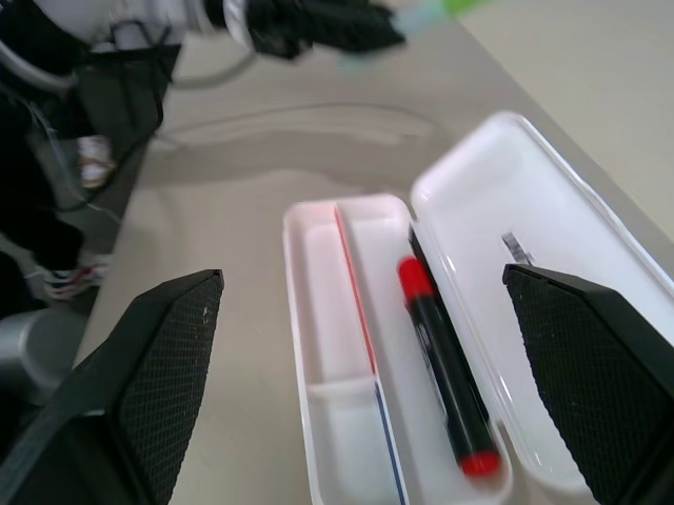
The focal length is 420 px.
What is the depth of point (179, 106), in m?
0.42
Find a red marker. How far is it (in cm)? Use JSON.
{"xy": [476, 452], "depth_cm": 18.1}
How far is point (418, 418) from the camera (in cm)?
20.7
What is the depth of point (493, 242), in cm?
22.7
